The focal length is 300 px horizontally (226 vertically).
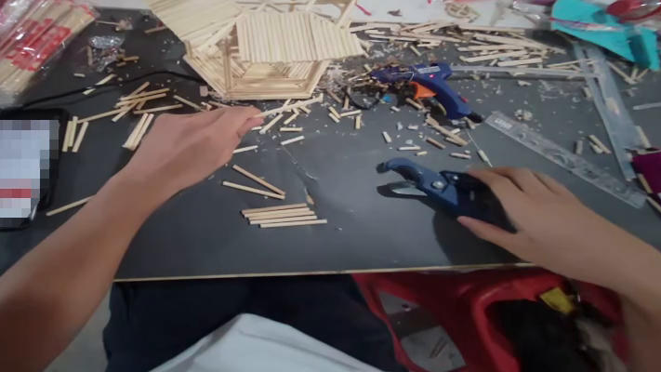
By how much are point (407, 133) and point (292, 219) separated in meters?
0.205

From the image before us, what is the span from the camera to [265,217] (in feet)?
1.008

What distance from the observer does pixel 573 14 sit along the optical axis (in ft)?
1.773

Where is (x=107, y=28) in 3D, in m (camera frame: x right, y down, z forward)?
(-0.300, -0.281, 0.304)

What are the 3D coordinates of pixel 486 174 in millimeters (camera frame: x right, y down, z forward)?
(155, -21, 358)

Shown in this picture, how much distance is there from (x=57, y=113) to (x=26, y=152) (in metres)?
0.067

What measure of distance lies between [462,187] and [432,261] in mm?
110

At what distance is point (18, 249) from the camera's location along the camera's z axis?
9.35 inches

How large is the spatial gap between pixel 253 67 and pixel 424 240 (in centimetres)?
33.1

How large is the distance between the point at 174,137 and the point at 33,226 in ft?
0.631

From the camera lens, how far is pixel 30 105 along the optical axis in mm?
247

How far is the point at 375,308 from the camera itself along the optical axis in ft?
2.989

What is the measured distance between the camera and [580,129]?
48.3 centimetres

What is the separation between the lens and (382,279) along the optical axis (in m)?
0.829

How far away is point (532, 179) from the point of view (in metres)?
0.347

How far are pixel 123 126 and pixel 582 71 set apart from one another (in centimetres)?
66.2

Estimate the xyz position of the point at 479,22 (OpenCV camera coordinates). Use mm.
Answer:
(238, -352, 498)

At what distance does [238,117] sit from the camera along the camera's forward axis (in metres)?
0.230
